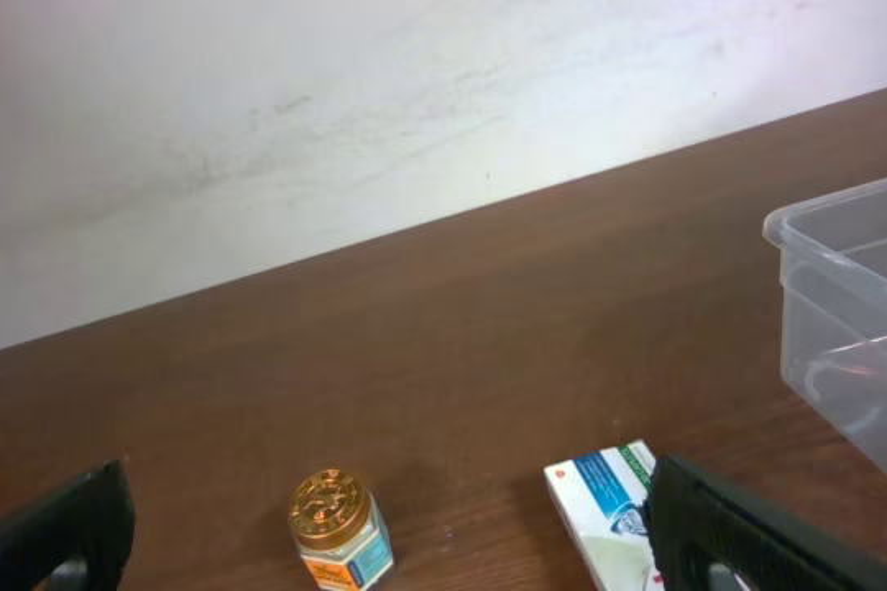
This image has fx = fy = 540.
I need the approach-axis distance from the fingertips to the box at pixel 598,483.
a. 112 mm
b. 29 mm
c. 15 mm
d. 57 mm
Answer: a. 112 mm
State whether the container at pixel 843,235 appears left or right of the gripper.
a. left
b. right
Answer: b. right
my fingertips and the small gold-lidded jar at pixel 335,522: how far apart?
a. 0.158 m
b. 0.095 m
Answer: a. 0.158 m
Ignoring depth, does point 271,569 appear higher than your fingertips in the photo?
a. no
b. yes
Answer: a. no
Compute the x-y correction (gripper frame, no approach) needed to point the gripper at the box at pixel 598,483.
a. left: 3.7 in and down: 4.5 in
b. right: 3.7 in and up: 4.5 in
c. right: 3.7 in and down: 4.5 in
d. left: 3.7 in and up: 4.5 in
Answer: c. right: 3.7 in and down: 4.5 in
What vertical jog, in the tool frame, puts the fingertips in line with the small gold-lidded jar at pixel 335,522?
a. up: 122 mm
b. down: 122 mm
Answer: b. down: 122 mm
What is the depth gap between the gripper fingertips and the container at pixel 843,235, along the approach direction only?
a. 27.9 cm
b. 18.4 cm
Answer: b. 18.4 cm
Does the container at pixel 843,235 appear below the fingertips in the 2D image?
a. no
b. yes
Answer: a. no
